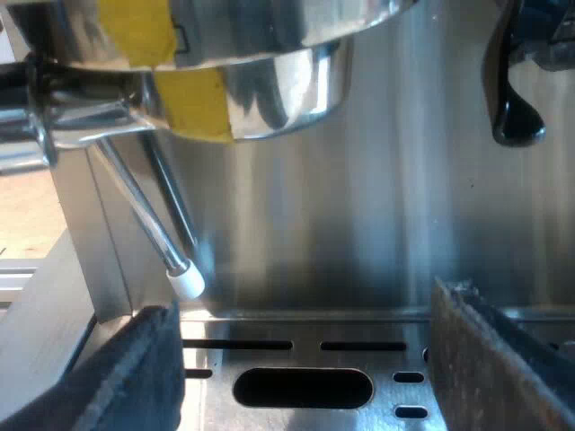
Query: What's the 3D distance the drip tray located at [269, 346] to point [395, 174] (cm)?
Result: 9
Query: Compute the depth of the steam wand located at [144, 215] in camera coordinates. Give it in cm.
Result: 22
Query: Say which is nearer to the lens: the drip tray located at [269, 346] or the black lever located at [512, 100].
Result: black lever
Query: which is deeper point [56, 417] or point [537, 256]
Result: point [537, 256]
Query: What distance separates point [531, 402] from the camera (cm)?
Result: 8
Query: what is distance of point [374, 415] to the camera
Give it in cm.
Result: 21
